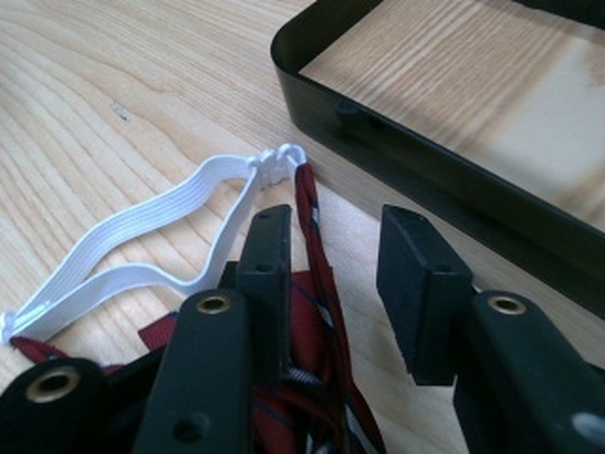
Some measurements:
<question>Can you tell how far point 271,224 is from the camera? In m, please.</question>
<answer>0.094 m</answer>
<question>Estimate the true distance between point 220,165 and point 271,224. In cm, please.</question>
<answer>6.4 cm</answer>
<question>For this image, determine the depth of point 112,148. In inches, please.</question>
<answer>6.9 in</answer>
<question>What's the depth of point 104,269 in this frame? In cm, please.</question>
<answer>14.5 cm</answer>
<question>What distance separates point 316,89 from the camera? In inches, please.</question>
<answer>5.0 in</answer>
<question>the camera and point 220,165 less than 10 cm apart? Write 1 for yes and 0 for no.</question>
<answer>0</answer>
